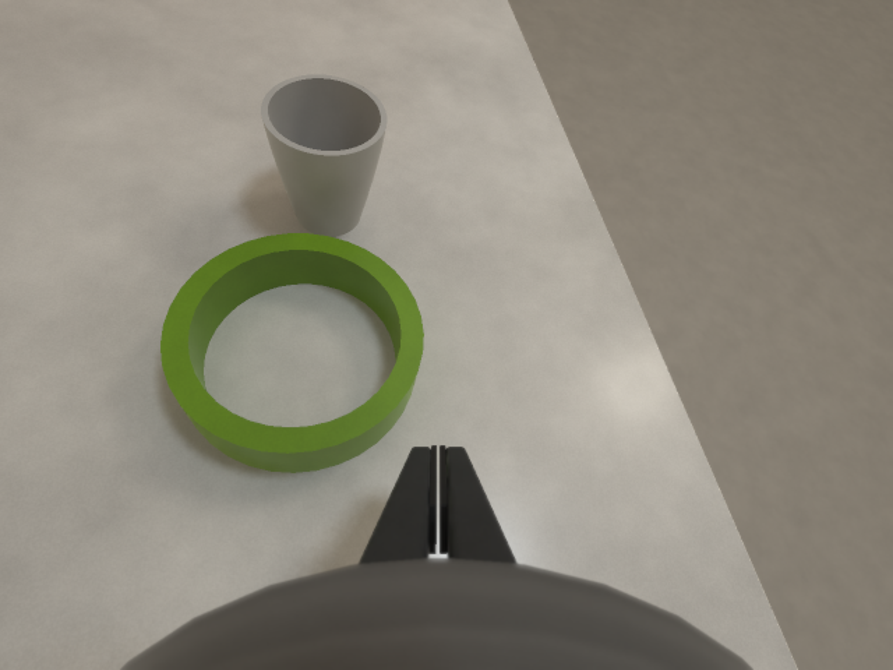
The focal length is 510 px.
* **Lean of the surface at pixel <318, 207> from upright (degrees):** 10 degrees
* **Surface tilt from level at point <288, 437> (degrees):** 0 degrees
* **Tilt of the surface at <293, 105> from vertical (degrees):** 7 degrees
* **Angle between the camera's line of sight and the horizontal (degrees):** 58 degrees
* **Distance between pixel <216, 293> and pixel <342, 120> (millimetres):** 96 mm
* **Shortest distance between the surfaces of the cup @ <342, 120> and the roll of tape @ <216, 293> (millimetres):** 15 mm
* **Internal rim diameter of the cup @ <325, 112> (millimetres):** 44 mm
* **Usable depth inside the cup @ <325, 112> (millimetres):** 51 mm
